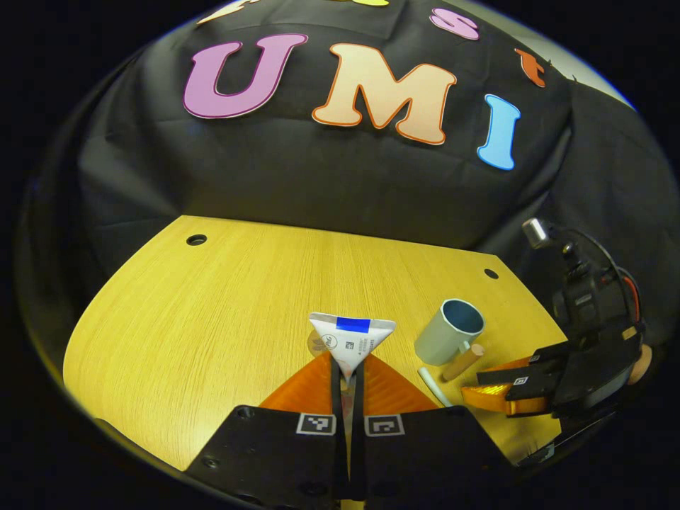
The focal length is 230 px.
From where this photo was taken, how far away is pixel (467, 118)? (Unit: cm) ~42.5 centimetres
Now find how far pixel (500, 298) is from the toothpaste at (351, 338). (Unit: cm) ~59.3 centimetres
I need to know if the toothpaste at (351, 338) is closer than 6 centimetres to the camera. No
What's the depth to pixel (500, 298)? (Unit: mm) ~510 millimetres
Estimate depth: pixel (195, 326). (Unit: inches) ~11.6 inches
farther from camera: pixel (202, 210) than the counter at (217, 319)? Yes
